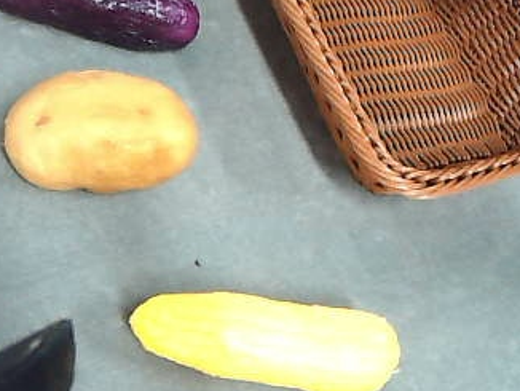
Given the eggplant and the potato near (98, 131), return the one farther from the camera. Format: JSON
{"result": "eggplant"}
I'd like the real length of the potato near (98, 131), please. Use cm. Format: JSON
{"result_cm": 9.2}
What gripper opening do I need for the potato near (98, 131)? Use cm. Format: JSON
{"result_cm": 6.2}
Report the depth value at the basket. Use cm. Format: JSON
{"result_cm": 52.5}
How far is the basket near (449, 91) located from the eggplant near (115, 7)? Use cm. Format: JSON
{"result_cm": 23.9}
